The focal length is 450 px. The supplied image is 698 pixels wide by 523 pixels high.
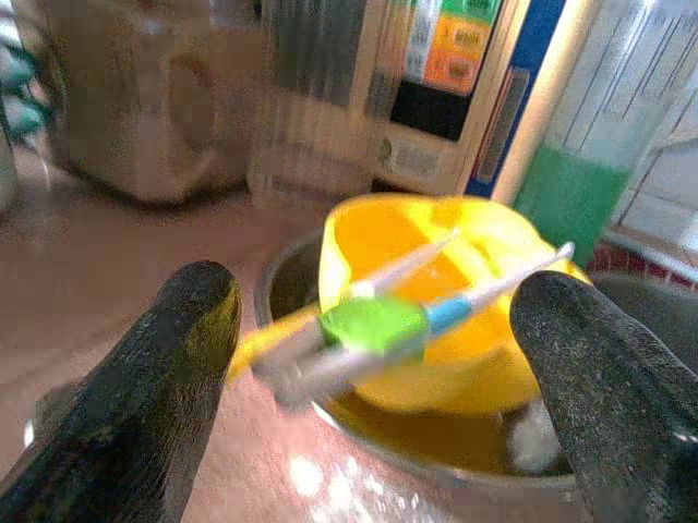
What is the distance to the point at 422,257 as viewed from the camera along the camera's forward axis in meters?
0.18

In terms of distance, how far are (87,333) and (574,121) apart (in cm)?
28.1

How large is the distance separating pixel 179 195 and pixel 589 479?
0.815 ft

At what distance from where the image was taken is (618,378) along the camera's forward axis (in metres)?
0.07

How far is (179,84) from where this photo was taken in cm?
23.0

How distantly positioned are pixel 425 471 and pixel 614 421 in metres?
0.07

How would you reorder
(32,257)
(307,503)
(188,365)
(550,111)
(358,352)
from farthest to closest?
(550,111) > (32,257) > (307,503) > (358,352) > (188,365)

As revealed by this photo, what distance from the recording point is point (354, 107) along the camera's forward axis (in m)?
0.27

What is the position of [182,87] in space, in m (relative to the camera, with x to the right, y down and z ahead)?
(-0.091, -0.093, 0.232)

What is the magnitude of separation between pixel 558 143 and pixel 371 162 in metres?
0.12

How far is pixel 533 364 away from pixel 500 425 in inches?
3.67

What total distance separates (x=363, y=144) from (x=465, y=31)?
0.09 meters

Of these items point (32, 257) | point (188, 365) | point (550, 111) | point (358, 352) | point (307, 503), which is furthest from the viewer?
point (550, 111)

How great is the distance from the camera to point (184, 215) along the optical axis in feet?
0.90

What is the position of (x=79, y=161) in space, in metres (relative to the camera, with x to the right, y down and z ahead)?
(-0.163, -0.060, 0.259)

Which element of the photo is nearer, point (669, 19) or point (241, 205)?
point (669, 19)

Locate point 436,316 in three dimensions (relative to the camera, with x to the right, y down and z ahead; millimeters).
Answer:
(22, 15, 117)

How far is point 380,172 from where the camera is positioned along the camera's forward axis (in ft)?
1.11

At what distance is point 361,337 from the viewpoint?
10.0 centimetres

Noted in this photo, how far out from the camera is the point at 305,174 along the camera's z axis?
0.29 m

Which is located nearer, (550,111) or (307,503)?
(307,503)

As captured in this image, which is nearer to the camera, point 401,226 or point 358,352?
point 358,352

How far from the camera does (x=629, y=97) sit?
0.24 meters
